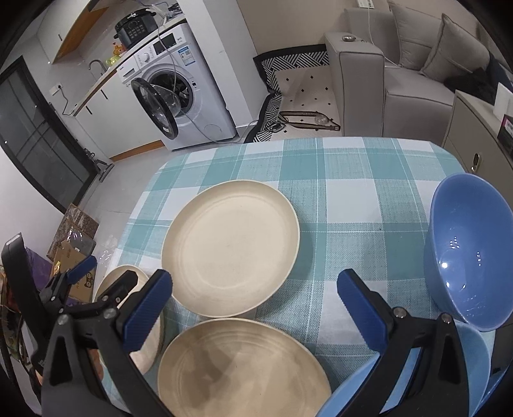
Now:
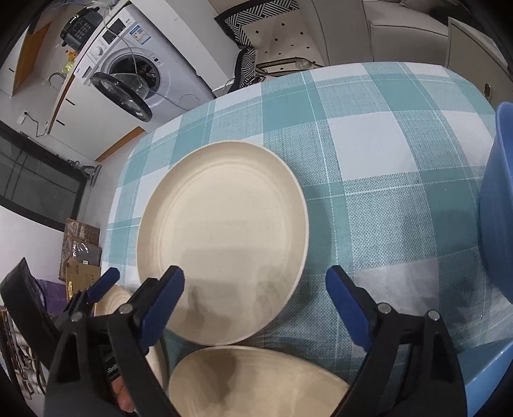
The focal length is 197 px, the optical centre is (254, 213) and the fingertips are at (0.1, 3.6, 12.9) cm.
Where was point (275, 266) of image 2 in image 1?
[270, 270]
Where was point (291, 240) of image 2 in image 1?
[285, 255]
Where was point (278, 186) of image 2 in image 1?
[283, 219]
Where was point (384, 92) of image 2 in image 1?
[373, 164]
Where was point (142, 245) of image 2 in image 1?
[168, 242]
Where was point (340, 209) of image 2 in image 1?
[322, 240]
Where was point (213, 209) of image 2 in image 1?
[232, 226]
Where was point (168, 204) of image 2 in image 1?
[196, 216]
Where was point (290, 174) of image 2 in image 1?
[293, 212]
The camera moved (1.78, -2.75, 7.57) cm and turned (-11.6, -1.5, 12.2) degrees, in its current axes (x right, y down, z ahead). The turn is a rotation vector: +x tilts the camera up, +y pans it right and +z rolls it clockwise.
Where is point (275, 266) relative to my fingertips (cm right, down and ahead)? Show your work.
Match in image 1: (270, 270)
Lens distortion: small
Without the rotation = (270, 270) rotated by (11.6, 1.5, -12.2) degrees = (282, 224)
Shift in y = 224 - 266 = -42 px
Pixels from centre = 224 - 213 = 11 px
Depth = (focal length * move down - pixels from centre * move ahead) / shift = (197 * (-2.75) - 11 * 7.57) / (-42) = (-541.75 - 83.27) / (-42) = -625.02 / (-42) = 14.9 cm
Right of the camera = (x - centre x) * depth / focal length = (275 - 254) * 14.9 / 197 = 1.6 cm
Down from the camera = (y - centre y) * depth / focal length = (266 - 213) * 14.9 / 197 = 4.0 cm
From the fingertips = (right, down, depth) - fingertips = (1.6, 4.0, 14.9) - (0.1, 3.6, 12.9) = (1.5, 0.4, 2.0) cm
Between the fingers? no
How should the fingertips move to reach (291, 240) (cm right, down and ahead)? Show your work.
Match in image 1: (285, 255)
Lens distortion: small
Without the rotation = (285, 255) rotated by (11.6, 1.5, -12.2) degrees = (294, 207)
Shift in y = 207 - 240 = -33 px
Pixels from centre = 207 - 213 = -6 px
Depth = (focal length * move down - pixels from centre * move ahead) / shift = (197 * (-2.75) - (-6) * 7.57) / (-33) = (-541.75 - (-45.42)) / (-33) = -496.33 / (-33) = 15.0 cm
Right of the camera = (x - centre x) * depth / focal length = (291 - 254) * 15.0 / 197 = 2.8 cm
Down from the camera = (y - centre y) * depth / focal length = (240 - 213) * 15.0 / 197 = 2.1 cm
From the fingertips = (right, down, depth) - fingertips = (2.8, 2.1, 15.0) - (0.1, 3.6, 12.9) = (2.7, -1.5, 2.1) cm
Between the fingers? no
